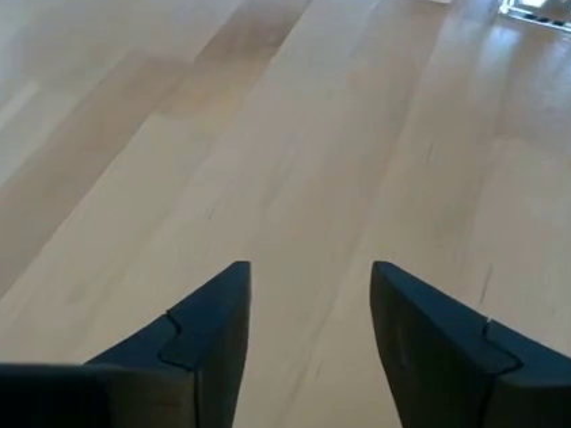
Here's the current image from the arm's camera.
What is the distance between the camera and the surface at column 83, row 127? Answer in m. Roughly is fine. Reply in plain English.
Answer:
Along the camera's viewing axis, the surface at column 83, row 127 is 0.25 metres out.
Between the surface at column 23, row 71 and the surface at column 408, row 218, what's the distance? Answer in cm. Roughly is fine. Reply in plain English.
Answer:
Taking depth into account, the surface at column 23, row 71 and the surface at column 408, row 218 are 27 centimetres apart.
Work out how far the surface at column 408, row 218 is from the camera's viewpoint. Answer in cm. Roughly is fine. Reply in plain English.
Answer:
The depth of the surface at column 408, row 218 is 22 centimetres.
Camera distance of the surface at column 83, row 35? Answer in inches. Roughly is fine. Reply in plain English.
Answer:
From where the picture was taken, the surface at column 83, row 35 is about 12 inches away.
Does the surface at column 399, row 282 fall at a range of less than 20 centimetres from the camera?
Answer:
yep
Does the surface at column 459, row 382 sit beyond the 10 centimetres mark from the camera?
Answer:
nope
